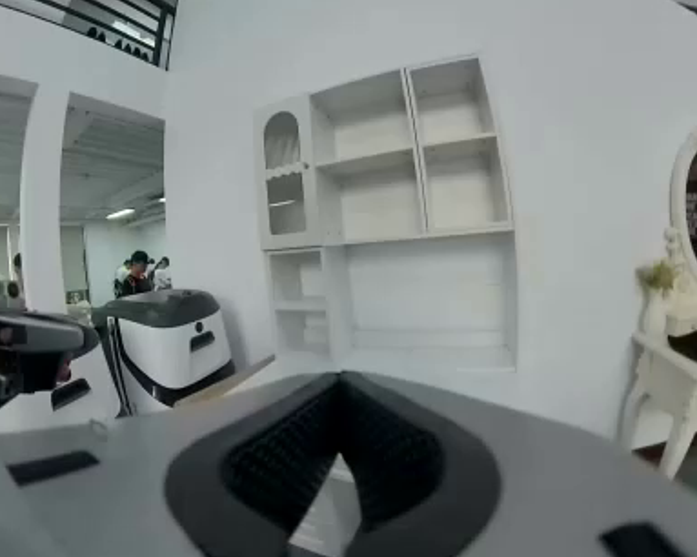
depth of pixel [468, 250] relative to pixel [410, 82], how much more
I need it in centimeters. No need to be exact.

25 centimetres

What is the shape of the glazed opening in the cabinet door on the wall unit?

The opening is a tall panel with a rounded, arched top.

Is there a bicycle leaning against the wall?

No, there is no bicycle against the wall.

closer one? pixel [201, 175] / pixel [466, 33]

pixel [466, 33]

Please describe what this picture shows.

The picture shows a grey and black gripper in the foreground facing a white wall with an empty shelf unit, with white and black machines and several people to the left and part of a white dressing table with a mirror to the right.

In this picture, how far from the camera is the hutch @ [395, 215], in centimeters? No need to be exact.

116 centimetres

